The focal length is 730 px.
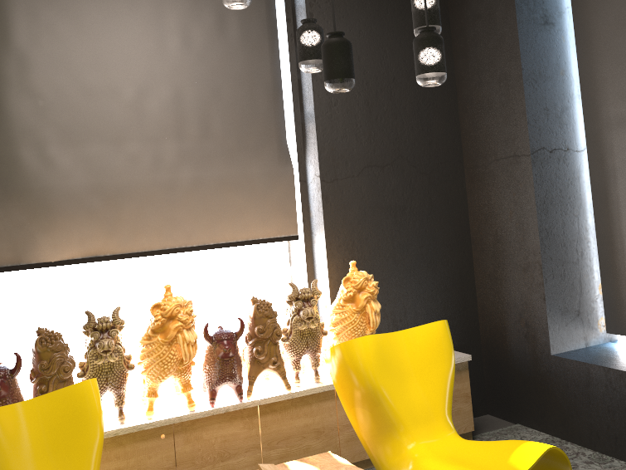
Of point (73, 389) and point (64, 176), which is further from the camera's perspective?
point (64, 176)

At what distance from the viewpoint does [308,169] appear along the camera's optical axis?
4.73m

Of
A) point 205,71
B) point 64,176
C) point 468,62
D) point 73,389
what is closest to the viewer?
point 73,389

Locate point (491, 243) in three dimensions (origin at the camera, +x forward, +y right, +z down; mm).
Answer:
(4870, 1182, 56)

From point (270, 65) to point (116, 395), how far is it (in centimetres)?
221

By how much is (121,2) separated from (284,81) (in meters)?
1.16

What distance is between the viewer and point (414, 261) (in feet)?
16.0

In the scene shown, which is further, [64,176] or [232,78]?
[232,78]

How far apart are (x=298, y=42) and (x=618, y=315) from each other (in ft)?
8.88

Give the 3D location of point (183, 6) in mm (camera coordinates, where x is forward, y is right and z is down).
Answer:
(4439, -803, -1411)

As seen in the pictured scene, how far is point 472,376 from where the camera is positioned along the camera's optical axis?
16.6ft

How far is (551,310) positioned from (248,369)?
1865 mm

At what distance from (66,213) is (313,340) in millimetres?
1552

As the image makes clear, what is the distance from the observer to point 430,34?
280cm

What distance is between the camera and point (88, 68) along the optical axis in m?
4.21

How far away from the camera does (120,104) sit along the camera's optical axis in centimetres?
429

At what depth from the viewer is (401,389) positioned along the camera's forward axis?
3.55 metres

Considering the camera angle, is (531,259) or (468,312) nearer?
(531,259)

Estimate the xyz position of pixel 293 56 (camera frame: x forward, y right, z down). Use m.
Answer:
(4.74, -0.13, -1.17)

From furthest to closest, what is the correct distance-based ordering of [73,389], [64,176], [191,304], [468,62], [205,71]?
[468,62], [205,71], [64,176], [191,304], [73,389]

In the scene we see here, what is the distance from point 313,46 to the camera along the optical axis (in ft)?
10.2

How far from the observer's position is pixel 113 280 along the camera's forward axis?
180 inches

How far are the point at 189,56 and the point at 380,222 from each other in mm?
1603
